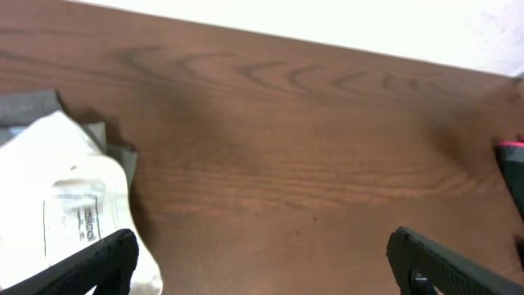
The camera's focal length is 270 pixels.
What's the straight-line gap from fingertip to the white garment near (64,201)? Answer in a sentence.
Distance is 22.2 centimeters.
